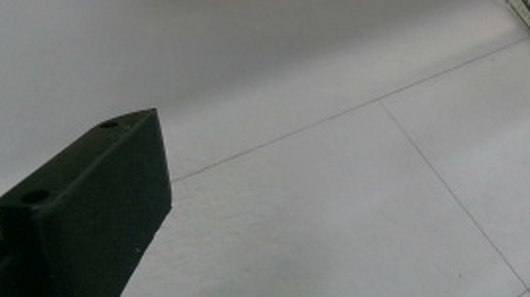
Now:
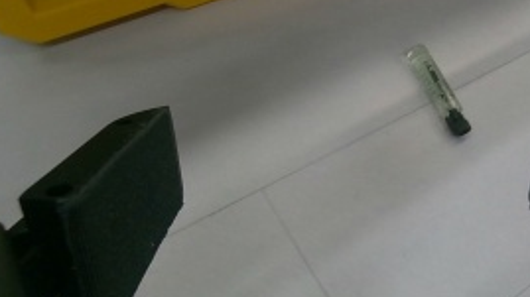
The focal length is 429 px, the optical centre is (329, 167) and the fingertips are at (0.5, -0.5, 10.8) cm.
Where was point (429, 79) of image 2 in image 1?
[528, 14]
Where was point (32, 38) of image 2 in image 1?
out of view
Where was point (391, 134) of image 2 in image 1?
[497, 60]
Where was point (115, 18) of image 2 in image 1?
out of view
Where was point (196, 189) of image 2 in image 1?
[312, 97]
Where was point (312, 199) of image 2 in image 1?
[427, 110]
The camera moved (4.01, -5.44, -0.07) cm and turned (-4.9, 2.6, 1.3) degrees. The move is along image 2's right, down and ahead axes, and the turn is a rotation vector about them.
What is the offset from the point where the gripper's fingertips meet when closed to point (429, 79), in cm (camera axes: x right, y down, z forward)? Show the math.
Same point in image 1: (528, 14)
Lens distortion: small
Corrected for the turn = (528, 14) rotated by (4.9, -2.6, -1.3) degrees = (507, -30)
Disparity in y = -30 - 79 = -109 px
Pixels from centre = -30 - 167 = -197 px
Depth = (focal length * move down - pixels from centre * move ahead) / disparity = (429 * (-5.44) - (-197) * (-0.07)) / (-109) = (-2333.76 - 13.79) / (-109) = -2347.55 / (-109) = 21.5 cm
Right of the camera = (x - centre x) * depth / focal length = (429 - 329) * 21.5 / 429 = 5.0 cm
Down from the camera = (y - centre y) * depth / focal length = (79 - 167) * 21.5 / 429 = -4.4 cm
Offset = (right, down, depth) - fingertips = (5.0, -4.4, 21.5) - (0.5, -0.5, 10.8) = (4.5, -3.9, 10.7) cm
If I closed now, would that point be between the fingertips? no
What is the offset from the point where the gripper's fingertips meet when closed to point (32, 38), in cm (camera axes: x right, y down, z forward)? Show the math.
Same point in image 1: out of view, so can't triangulate
Depth by eye ~ 18.7 cm
Right of the camera ~ -13.1 cm
Down from the camera ~ -5.7 cm
Offset = (right, down, depth) - fingertips = (-13.1, -5.7, 18.7) - (0.5, -0.5, 10.8) = (-13.6, -5.2, 7.9) cm
If I closed now, would that point be between the fingertips? no
